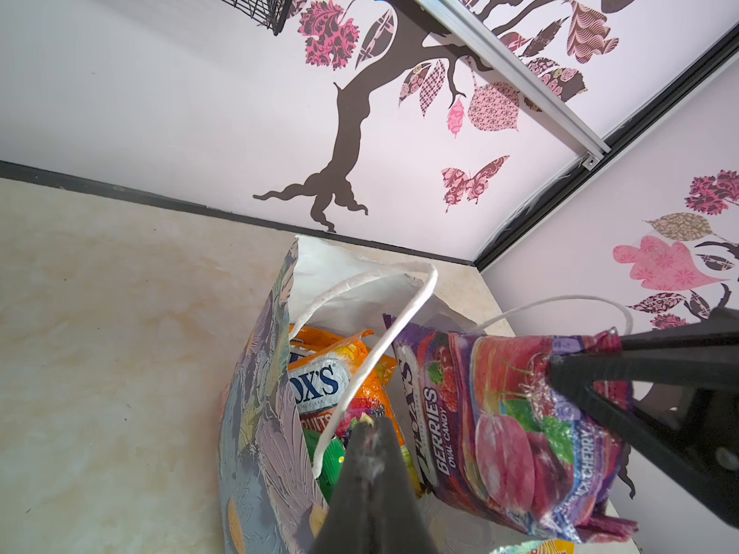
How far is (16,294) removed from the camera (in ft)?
1.069

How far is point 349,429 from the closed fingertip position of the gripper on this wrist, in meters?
0.138

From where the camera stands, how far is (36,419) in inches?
11.26

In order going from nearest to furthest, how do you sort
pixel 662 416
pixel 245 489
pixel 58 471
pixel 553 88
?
1. pixel 662 416
2. pixel 245 489
3. pixel 58 471
4. pixel 553 88

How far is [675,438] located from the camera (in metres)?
0.145

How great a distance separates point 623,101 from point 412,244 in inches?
22.06

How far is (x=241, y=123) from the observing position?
0.471 meters

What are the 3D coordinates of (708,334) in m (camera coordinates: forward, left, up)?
(0.138, -0.151, -0.024)

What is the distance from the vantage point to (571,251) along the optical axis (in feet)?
2.684

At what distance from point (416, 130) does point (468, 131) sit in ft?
0.399

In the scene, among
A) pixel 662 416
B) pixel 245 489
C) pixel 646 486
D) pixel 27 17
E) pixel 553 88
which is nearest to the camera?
pixel 662 416

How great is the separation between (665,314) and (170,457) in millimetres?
915

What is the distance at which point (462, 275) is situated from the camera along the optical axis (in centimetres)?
89.0

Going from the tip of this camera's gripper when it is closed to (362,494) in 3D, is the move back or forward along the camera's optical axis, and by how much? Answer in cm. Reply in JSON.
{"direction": "back", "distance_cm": 2.9}

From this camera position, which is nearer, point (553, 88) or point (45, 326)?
point (45, 326)

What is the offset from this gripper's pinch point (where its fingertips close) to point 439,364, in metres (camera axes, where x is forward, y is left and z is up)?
(0.108, -0.046, -0.006)

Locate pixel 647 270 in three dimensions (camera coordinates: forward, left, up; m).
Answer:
(0.699, -0.629, 0.015)

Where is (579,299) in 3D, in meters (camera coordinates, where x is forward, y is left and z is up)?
(0.797, -0.539, -0.053)

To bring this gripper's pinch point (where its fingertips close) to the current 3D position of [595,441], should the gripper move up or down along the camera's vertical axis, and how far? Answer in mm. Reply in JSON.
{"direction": "down", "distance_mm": 27}

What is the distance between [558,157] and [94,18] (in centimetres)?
89.9

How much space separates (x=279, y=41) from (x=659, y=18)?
2.216 ft

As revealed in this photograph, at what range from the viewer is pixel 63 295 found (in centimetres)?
34.8

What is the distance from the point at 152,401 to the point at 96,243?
210 mm

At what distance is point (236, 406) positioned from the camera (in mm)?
222

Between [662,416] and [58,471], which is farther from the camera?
[58,471]

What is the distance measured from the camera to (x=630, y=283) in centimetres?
72.1

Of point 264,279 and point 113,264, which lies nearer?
point 113,264
